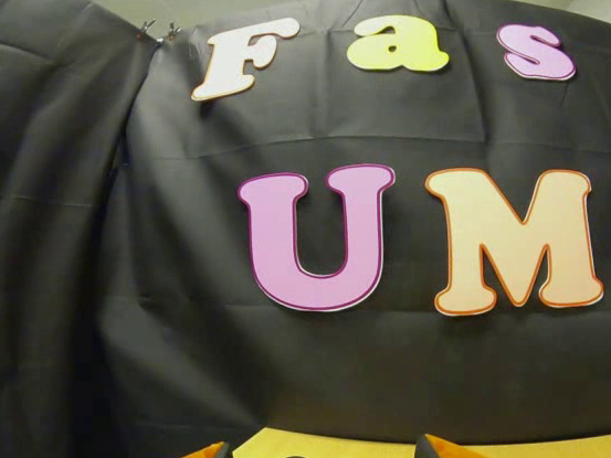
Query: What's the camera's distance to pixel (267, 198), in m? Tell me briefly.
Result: The z-distance from the camera to pixel (267, 198) is 0.679 m.
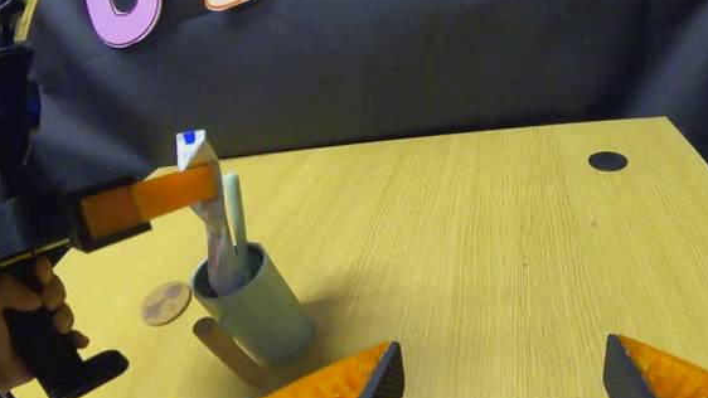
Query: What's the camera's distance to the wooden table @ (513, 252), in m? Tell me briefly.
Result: The z-distance from the camera to the wooden table @ (513, 252) is 0.396 m.
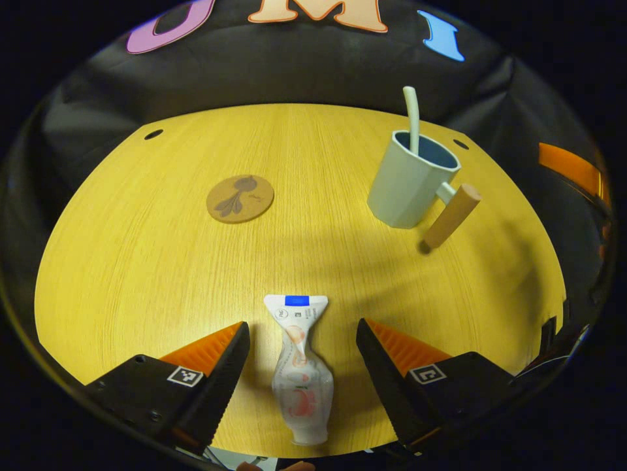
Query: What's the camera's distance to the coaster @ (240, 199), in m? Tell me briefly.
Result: The z-distance from the camera to the coaster @ (240, 199) is 0.233 m.
